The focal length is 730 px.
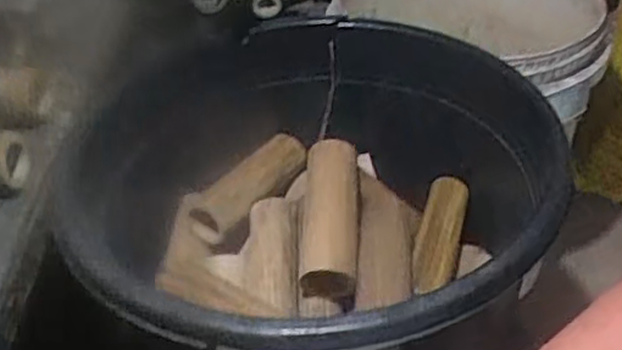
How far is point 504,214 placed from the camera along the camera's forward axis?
945 mm

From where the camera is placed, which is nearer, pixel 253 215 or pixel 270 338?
pixel 270 338

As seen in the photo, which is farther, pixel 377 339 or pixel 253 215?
pixel 253 215

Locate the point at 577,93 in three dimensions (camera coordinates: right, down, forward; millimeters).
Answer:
(337, -103, 890)

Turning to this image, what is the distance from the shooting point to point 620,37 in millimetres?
1197

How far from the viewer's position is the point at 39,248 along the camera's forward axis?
0.648 metres

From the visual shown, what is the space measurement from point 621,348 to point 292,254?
488 millimetres

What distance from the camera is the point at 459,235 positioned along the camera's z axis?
0.844 metres

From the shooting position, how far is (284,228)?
822 mm

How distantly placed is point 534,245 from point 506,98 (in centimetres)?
32.0

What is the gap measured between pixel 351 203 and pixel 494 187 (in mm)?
220

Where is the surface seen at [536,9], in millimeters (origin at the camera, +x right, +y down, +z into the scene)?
(365, -268, 1136)

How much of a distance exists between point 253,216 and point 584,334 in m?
0.490

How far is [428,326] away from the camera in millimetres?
539

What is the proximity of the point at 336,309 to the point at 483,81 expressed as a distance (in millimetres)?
316

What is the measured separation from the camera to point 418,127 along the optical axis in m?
0.918

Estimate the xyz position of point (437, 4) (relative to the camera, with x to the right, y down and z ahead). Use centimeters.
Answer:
(20.6, -27.8, 115.2)

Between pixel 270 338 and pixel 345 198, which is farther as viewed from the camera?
pixel 345 198

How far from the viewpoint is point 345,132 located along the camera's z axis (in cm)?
99.6

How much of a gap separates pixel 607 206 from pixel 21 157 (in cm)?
101.2

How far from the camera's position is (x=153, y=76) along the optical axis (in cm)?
89.2
